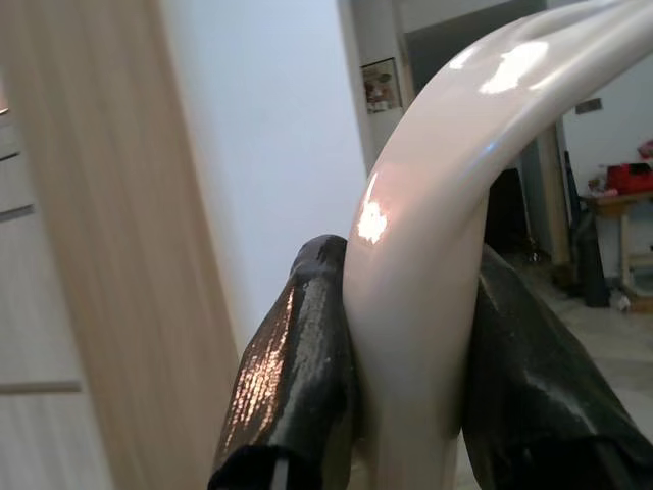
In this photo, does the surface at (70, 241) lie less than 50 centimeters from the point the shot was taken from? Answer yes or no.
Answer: No
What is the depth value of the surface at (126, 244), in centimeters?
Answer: 82.4
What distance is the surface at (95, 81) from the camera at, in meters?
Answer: 0.822
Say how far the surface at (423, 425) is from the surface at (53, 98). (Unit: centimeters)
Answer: 92.9
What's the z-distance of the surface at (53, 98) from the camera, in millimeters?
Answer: 765
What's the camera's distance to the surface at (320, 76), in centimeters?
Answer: 90.1
